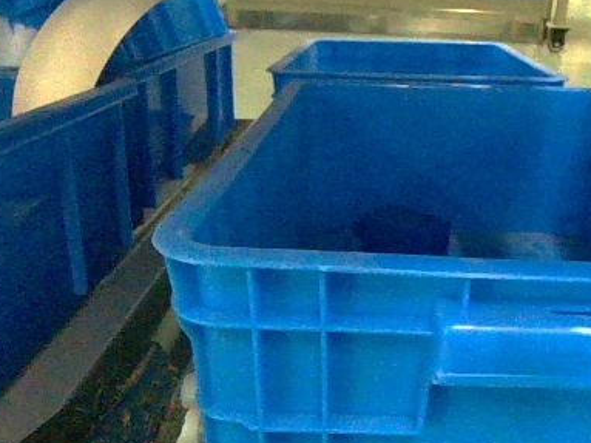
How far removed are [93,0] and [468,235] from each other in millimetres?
430

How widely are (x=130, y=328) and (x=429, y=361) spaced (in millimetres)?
300

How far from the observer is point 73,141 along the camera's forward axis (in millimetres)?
513

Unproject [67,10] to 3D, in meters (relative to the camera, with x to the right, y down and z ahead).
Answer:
(-0.208, -0.195, 0.614)

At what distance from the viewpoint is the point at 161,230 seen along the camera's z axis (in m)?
0.255

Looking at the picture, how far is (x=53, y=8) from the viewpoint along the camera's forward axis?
66.6cm

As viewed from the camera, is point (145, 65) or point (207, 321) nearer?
point (207, 321)

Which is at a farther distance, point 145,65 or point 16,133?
point 145,65

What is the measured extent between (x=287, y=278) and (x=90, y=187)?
0.361m

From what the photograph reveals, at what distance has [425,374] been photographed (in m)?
0.241

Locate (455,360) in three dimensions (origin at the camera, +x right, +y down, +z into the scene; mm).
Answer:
(59, 51, 222)

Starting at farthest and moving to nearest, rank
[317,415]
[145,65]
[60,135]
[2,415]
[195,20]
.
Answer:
[195,20], [145,65], [60,135], [2,415], [317,415]

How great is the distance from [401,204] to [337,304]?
426 mm

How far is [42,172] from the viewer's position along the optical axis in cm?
47.2

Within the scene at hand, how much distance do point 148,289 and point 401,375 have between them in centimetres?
31.8

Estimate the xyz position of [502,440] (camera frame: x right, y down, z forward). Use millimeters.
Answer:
(87, 93, 252)

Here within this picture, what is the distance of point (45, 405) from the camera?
389mm

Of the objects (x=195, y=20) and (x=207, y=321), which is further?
(x=195, y=20)

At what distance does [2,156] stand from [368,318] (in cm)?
28.7

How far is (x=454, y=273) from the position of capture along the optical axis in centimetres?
21.7

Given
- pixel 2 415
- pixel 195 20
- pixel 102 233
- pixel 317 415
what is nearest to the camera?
pixel 317 415

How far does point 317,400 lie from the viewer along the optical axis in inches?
10.03

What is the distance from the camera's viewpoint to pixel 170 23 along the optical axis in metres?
0.795
